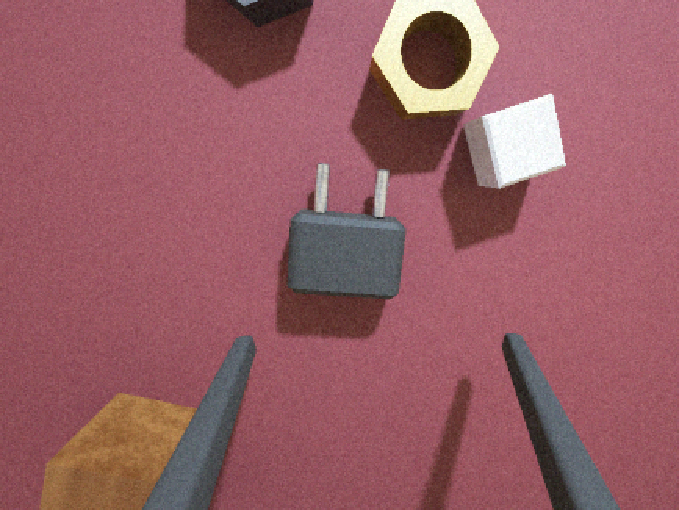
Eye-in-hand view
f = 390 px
How far do I need to slide sideways to line up with the nut at (449, 24)? Roughly is fine. Write numbers in words. Two centimetres right.
Determine if the cube at (105, 482) is positioned left of the end effector. Write 1 for yes and 0 for no. 1
How far apart are the jaw tips and the charger at (346, 246)? Roughly is fine. Write numbers in words. Three centimetres.
Is the nut at (449, 24) still farther away than 8 centimetres along the line the tool tip is pointing? Write 1 for yes and 0 for no. 0
